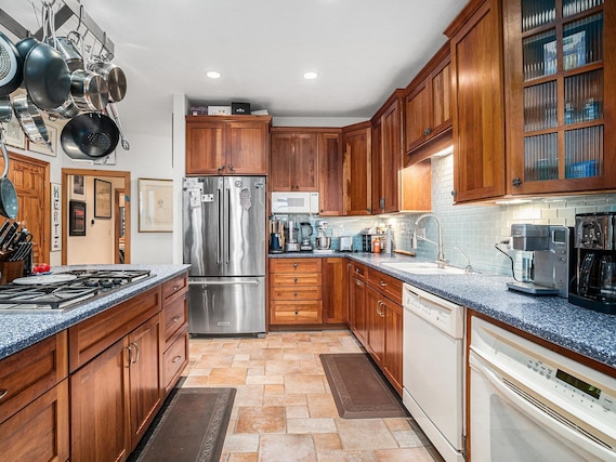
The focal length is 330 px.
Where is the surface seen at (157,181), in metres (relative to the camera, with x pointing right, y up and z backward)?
(-2.39, 0.79, -5.05)

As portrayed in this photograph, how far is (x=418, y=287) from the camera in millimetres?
1938

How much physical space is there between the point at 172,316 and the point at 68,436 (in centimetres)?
117

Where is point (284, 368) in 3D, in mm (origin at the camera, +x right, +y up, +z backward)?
(-213, -1205, -2853)

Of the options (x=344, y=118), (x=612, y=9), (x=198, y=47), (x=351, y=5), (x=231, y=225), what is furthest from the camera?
(x=344, y=118)

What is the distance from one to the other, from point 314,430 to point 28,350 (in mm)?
1622

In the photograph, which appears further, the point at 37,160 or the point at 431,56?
the point at 37,160

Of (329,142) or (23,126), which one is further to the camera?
(329,142)

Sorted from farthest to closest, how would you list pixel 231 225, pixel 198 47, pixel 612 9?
pixel 231 225
pixel 198 47
pixel 612 9

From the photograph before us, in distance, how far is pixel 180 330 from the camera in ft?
7.92

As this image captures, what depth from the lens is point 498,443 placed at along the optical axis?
4.11 feet

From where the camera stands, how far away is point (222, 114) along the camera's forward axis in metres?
3.65

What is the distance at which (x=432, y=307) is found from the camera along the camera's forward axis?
1749mm

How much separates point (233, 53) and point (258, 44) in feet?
0.87

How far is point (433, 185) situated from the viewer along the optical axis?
10.3 feet

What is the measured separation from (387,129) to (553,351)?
2.83 metres

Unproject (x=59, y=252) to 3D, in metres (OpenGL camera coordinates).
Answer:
(-3.57, -0.31, -4.51)

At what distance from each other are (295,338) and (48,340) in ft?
9.52

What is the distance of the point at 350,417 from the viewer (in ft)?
6.98

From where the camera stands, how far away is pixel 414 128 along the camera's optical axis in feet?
9.40

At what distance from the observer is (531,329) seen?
1.09 metres

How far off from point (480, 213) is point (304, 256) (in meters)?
1.93

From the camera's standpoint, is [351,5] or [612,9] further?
[351,5]
